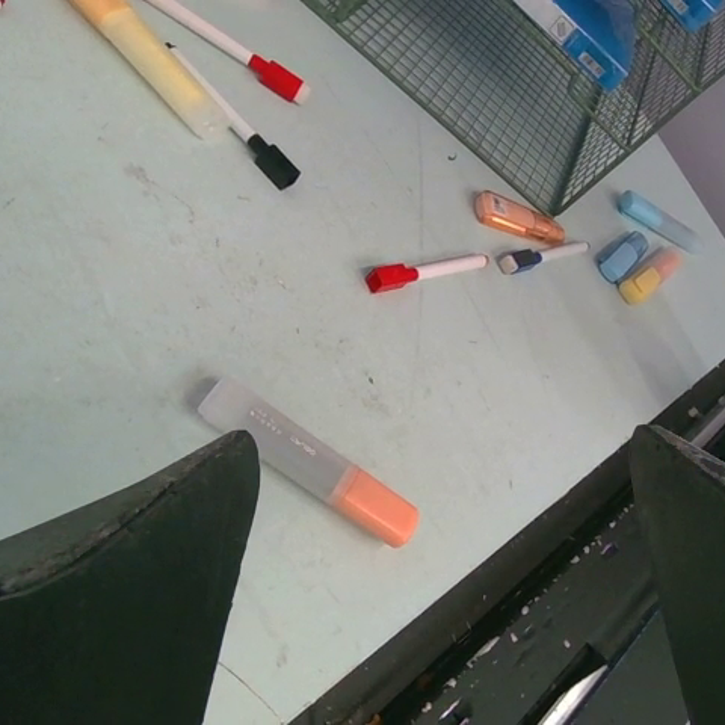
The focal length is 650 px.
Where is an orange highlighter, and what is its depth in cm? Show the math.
Pixel: (295, 452)
Edge pixels: (209, 392), (413, 533)
Size in the image = √((413 - 209)² + (533 - 392)²) = 248 px
Actual size ≈ 11.8 cm
Depth = focal length · actual size / size in the image = 650 · 11.8 / 248 = 30.9 cm
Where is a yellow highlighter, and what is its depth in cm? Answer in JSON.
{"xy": [144, 46], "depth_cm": 35.2}
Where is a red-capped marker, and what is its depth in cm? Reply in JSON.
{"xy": [388, 278], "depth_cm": 38.9}
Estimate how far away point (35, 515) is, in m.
0.247
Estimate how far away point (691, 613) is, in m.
0.112
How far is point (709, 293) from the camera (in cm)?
65.3
